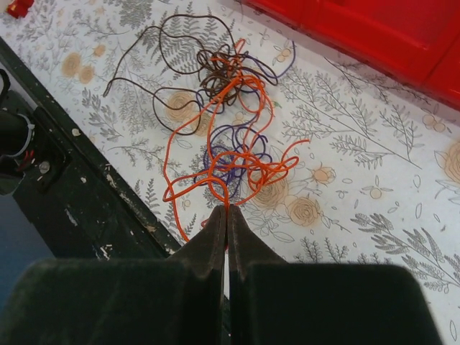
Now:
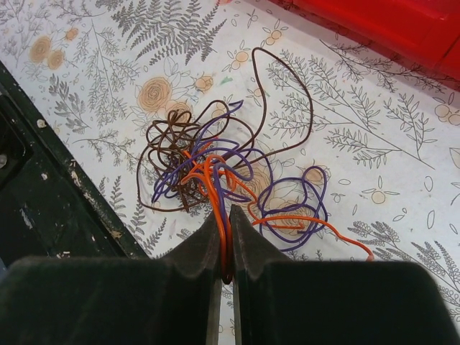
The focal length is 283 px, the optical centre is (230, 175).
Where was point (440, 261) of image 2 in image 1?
[425, 245]
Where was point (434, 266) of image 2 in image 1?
[421, 248]
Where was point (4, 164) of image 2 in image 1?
[48, 170]
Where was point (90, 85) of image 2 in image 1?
[120, 98]
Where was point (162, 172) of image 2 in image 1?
[190, 175]
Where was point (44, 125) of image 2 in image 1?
[79, 133]
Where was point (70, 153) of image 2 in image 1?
[106, 159]
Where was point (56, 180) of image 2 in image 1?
[94, 182]
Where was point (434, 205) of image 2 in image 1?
[421, 199]
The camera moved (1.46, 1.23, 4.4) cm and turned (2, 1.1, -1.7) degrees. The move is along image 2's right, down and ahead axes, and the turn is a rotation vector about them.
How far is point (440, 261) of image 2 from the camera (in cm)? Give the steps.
Match in image 1: (425, 245)
Lens distortion: small
Corrected for the turn = (425, 245) rotated by (-2, -1.1, 1.7) degrees = (417, 260)
Disparity in x = 417 - 440 = -23 px
Pixels from centre = 417 - 230 = 187 px
Depth = (focal length · move right - pixels from centre · move ahead) / disparity = (283 · 1.46 - 187 · 4.4) / (-23) = (413.18 - 822.8) / (-23) = -409.62 / (-23) = 17.8 cm
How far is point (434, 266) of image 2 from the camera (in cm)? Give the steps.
Match in image 1: (421, 248)
Lens distortion: small
Corrected for the turn = (421, 248) rotated by (-2, -1.1, 1.7) degrees = (413, 263)
Disparity in x = 413 - 434 = -21 px
Pixels from centre = 413 - 230 = 183 px
Depth = (focal length · move right - pixels from centre · move ahead) / disparity = (283 · 1.46 - 183 · 4.4) / (-21) = (413.18 - 805.2) / (-21) = -392.02 / (-21) = 18.7 cm
